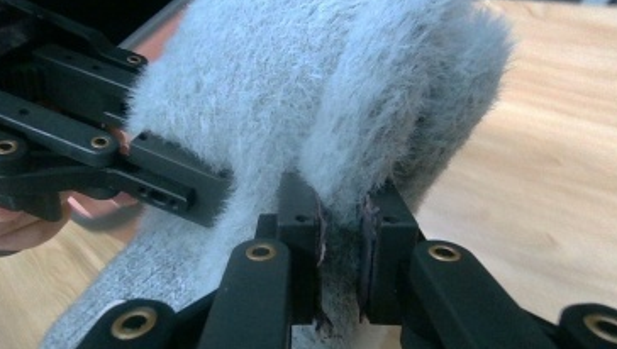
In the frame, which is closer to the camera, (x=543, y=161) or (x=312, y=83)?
(x=312, y=83)

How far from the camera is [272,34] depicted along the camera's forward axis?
11.6 cm

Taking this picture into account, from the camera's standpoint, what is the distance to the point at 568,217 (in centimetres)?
24.4

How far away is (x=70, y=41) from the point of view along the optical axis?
5.53 inches

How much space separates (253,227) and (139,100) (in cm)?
6.7

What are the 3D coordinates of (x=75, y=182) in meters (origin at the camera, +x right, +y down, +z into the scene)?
(-0.067, 0.002, 0.103)

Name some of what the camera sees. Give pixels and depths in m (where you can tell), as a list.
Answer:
- mitten [317,78]
- smoother ribbed cuff [146,273]: 0.129 m

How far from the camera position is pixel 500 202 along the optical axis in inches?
10.34

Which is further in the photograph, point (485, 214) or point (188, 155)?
point (485, 214)

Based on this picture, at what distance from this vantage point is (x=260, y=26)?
0.117 meters

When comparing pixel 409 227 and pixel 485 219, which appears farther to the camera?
pixel 485 219

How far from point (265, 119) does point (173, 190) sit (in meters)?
0.037

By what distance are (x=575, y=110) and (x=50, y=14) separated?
34.3 centimetres

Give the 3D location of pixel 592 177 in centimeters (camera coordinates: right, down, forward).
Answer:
(19.3, 0.2, 25.6)

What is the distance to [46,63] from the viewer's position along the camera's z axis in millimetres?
128

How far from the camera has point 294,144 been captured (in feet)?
0.363

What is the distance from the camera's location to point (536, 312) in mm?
216
